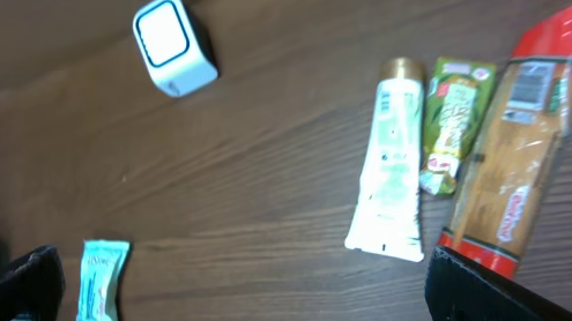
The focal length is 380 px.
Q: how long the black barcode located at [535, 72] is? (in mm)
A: 43 mm.
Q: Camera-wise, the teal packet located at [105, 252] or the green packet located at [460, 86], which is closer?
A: The green packet.
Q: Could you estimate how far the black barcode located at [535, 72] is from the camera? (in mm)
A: 340 mm.
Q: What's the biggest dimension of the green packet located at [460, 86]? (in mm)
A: 136 mm.
